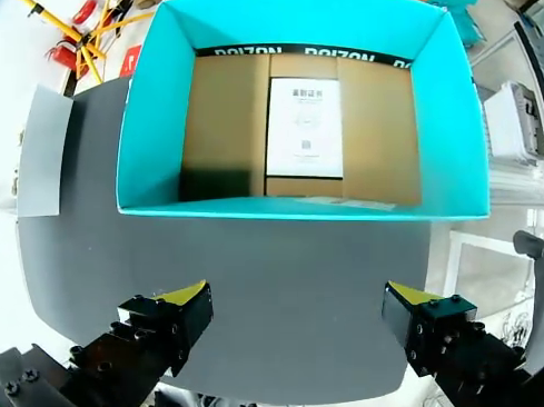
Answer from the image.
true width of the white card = 115 millimeters.
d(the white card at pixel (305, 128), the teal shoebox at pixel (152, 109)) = 224 millimeters.
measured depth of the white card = 347 millimeters.
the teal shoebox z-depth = 240 millimeters.
